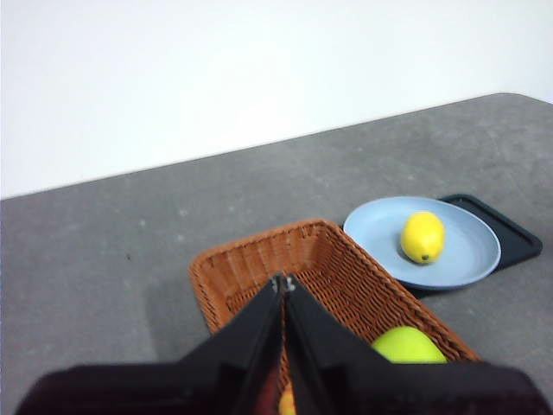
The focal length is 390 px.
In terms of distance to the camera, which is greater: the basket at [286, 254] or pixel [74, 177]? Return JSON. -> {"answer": "pixel [74, 177]"}
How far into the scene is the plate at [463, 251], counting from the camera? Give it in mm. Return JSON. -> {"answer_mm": 538}
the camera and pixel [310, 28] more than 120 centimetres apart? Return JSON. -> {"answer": false}
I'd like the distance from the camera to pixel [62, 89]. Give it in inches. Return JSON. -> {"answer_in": 26}
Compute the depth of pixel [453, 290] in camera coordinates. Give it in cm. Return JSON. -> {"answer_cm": 49}
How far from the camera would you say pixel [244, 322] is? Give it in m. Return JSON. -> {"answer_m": 0.10}
